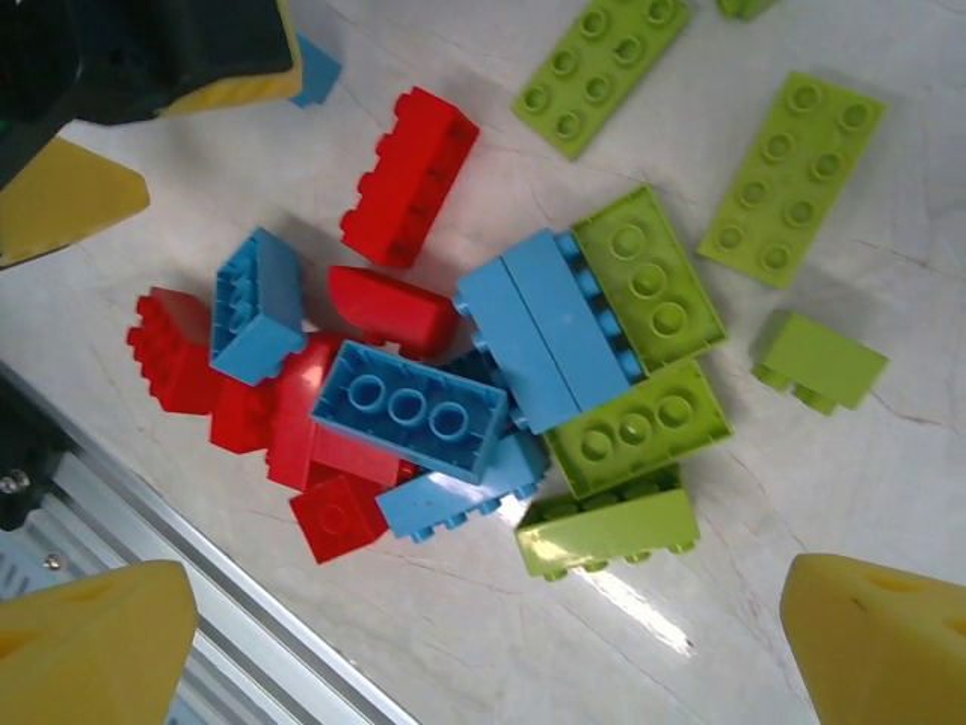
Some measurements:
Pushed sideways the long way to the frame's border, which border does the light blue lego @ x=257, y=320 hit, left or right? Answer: Right
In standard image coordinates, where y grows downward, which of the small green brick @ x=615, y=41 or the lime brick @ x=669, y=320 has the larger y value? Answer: The lime brick
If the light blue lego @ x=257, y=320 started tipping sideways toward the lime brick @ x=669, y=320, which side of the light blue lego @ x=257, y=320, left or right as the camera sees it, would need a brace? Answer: Right
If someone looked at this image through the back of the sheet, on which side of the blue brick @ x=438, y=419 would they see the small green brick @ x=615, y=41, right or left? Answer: Left
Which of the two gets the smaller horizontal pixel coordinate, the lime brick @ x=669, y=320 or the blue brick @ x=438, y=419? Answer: The blue brick
